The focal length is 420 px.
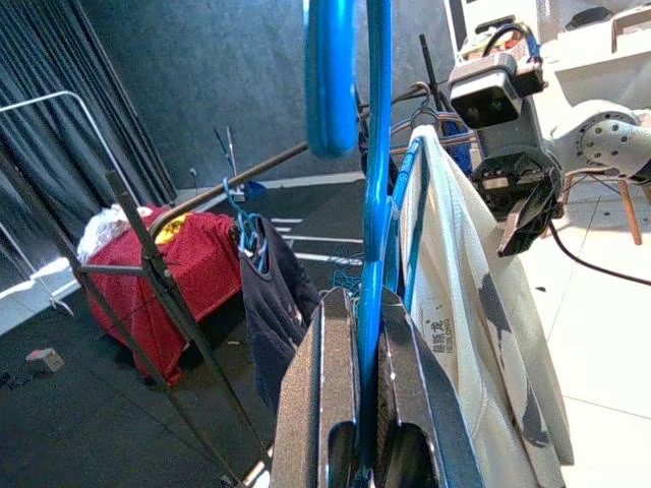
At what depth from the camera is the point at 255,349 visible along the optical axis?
788mm

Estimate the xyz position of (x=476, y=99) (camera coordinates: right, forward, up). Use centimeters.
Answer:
(10.8, 29.7, 10.3)

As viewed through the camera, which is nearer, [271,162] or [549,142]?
[549,142]

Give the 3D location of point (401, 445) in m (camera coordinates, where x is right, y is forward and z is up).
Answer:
(0.012, 0.065, -0.032)

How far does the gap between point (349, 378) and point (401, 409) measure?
1.0 cm

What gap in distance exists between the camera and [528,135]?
31.5 cm

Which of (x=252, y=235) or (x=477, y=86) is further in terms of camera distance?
(x=252, y=235)

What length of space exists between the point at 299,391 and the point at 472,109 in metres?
0.290

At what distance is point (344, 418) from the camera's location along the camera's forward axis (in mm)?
65

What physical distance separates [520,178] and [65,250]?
935mm

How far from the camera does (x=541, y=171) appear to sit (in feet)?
1.003

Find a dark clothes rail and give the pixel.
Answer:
(254, 173)

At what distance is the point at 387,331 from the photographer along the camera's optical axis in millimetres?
80

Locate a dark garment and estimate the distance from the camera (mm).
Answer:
(270, 295), 824 mm

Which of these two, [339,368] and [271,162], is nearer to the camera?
[339,368]

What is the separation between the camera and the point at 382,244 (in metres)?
0.090

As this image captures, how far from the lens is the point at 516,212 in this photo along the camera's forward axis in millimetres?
285

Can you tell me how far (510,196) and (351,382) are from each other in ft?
0.951

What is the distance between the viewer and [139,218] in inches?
30.88
